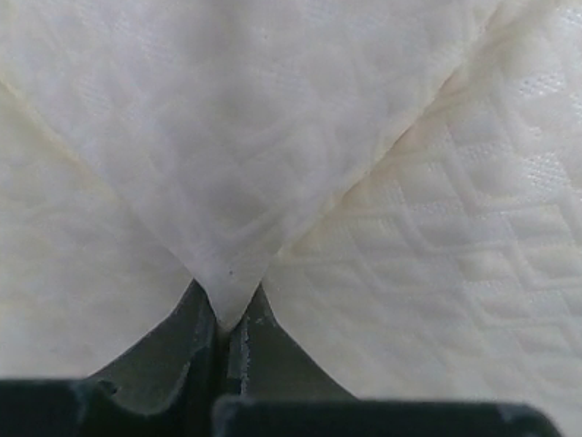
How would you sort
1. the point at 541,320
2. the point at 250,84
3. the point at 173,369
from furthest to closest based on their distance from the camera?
1. the point at 541,320
2. the point at 250,84
3. the point at 173,369

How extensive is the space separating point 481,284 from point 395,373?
0.033m

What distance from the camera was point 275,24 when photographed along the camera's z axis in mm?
115

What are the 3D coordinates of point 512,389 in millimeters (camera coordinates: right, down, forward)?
(57, 44, 151)

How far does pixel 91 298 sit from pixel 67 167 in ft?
0.119

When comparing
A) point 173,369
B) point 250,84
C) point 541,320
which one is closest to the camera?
point 173,369

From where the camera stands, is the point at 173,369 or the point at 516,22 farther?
the point at 516,22

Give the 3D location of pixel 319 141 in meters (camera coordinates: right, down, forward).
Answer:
(0.006, -0.016, 0.123)

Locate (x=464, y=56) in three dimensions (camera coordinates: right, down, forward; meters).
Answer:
(0.036, -0.034, 0.122)

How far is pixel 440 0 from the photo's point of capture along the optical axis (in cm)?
11.5

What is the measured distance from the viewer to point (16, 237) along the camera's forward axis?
14.3cm

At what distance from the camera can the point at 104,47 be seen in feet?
0.401

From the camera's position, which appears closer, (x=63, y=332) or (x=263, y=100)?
(x=263, y=100)

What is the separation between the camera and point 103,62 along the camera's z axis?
124 mm

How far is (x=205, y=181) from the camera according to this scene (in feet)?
0.410

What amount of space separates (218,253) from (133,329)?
42mm

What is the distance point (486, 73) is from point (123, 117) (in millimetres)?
79

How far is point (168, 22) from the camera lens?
4.59 inches

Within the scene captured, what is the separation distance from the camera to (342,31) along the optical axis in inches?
4.58

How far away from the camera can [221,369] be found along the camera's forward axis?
91 mm

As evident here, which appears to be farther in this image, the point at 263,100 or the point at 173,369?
the point at 263,100

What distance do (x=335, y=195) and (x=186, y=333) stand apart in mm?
49

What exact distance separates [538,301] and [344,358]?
0.049 meters
